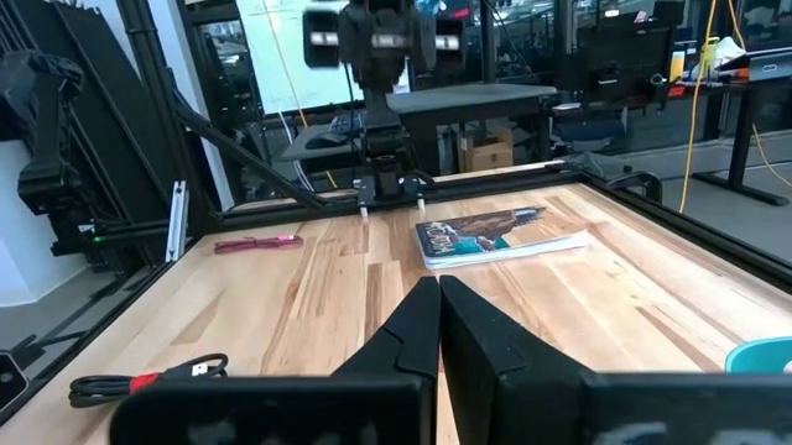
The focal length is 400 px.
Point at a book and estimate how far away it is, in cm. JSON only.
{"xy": [526, 230], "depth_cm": 56.1}
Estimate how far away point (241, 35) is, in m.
3.245
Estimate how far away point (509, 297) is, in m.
0.433
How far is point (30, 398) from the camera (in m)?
0.370
